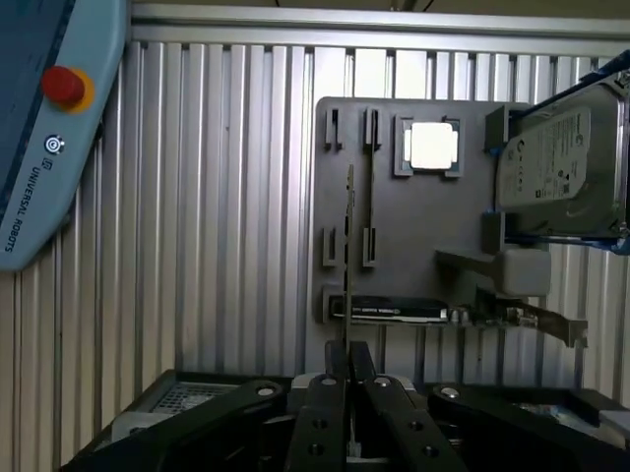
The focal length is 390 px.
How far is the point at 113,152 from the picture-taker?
375mm

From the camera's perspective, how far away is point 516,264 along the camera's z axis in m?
0.233

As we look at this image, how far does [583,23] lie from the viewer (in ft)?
1.225

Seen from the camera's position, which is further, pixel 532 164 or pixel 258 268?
pixel 258 268

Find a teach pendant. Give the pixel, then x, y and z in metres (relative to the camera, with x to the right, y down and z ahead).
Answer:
(45, 127), at (-0.233, -0.099, 0.333)

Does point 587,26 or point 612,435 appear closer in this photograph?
point 612,435

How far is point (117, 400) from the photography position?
378 mm

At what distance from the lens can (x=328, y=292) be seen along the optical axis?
343mm

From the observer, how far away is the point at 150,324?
0.376 meters

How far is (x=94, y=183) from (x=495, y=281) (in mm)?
364

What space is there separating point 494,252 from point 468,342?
100 millimetres

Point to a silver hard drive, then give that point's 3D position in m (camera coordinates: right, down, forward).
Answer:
[556, 167], at (0.175, -0.053, 0.277)

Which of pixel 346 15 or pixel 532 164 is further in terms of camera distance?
pixel 346 15

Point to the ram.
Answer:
[348, 246]

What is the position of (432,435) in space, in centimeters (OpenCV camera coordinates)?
(2.4, 4.0, 7.9)

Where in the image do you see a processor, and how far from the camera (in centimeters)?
(431,146), 35.5 centimeters

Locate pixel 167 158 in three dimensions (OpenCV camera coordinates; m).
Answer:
(-0.142, -0.079, 0.374)

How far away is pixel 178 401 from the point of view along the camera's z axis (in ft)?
1.099

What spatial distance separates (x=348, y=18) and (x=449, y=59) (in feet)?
0.347

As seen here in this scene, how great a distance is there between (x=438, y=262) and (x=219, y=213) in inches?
8.52

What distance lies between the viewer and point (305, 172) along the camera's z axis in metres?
0.377
